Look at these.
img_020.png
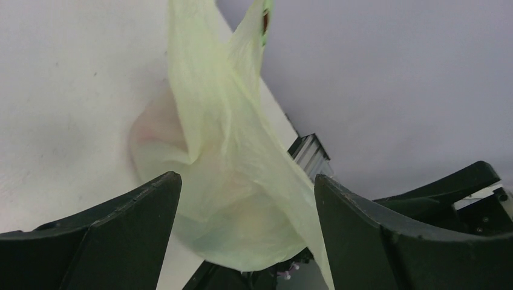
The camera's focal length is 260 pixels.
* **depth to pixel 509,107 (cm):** 46.6
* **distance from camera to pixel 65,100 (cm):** 35.6
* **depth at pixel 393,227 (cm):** 7.2
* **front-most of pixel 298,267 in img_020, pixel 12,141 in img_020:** pixel 12,141 in img_020
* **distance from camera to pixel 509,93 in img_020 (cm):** 45.4
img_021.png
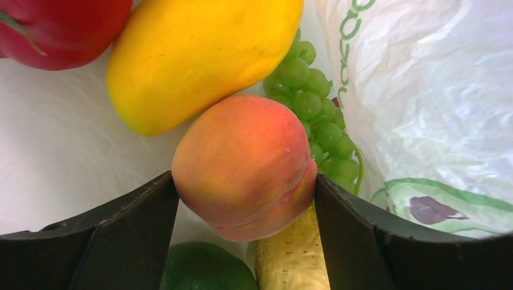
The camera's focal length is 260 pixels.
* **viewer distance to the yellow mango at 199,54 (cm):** 10.9
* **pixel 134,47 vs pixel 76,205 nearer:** pixel 134,47
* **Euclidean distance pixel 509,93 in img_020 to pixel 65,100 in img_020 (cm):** 71.3
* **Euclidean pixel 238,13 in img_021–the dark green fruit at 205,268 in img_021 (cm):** 14.0
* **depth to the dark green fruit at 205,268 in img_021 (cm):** 15.8
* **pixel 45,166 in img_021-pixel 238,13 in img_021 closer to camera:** pixel 238,13 in img_021
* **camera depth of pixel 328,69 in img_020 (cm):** 58.4
